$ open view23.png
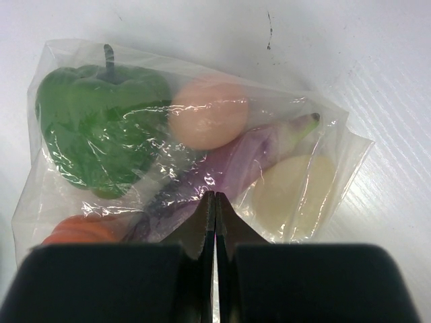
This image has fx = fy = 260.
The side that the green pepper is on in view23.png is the left.
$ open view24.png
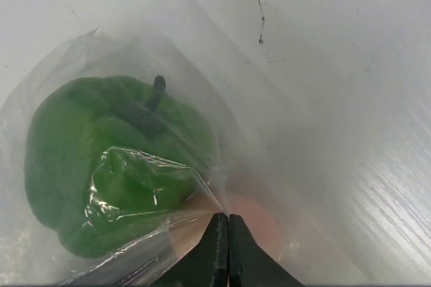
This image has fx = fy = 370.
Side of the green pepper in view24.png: left.
